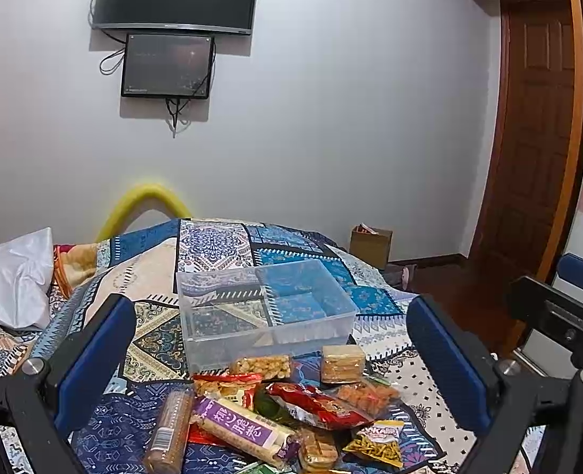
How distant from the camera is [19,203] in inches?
47.97

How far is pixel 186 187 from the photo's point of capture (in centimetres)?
148.6

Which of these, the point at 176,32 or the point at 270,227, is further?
the point at 176,32

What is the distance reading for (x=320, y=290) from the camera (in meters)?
0.603

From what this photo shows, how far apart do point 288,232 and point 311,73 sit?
94.1cm

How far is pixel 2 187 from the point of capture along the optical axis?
1155 mm

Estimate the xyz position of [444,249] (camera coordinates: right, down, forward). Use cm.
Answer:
(111.4, 10.8, 221.6)

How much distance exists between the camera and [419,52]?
157.8 cm

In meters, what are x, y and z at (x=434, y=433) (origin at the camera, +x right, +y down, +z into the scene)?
(0.175, 0.242, 0.321)

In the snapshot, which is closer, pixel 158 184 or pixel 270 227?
pixel 270 227

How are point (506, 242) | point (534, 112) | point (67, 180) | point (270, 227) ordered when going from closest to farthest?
point (270, 227)
point (67, 180)
point (534, 112)
point (506, 242)

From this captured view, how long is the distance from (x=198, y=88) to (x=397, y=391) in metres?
1.319

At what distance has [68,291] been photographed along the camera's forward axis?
2.443 feet

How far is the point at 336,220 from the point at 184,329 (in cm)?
147.9

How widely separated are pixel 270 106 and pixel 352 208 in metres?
0.726

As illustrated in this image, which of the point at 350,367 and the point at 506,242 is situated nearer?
the point at 350,367

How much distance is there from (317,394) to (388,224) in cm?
170.2

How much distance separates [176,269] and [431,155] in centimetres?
174.4

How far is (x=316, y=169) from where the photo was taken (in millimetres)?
1661

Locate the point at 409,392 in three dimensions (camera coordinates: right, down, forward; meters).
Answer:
(0.161, 0.214, 0.393)

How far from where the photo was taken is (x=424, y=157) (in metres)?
1.853

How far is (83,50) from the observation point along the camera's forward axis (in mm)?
1076

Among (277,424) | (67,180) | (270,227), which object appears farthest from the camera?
(67,180)
